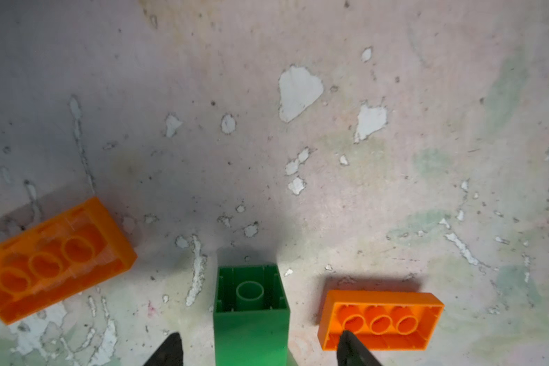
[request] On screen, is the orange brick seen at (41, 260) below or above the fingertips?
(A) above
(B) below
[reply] A
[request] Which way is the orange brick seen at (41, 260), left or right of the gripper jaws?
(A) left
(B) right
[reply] A
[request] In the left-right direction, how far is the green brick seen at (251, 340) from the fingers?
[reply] Left: 0.3 centimeters
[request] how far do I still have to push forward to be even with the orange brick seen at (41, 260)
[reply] 1.9 centimeters
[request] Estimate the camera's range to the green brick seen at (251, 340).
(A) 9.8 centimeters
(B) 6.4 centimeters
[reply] A
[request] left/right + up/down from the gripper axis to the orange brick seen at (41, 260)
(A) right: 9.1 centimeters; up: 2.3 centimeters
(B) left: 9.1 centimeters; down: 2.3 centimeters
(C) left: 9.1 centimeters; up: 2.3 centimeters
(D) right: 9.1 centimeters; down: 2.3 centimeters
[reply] C
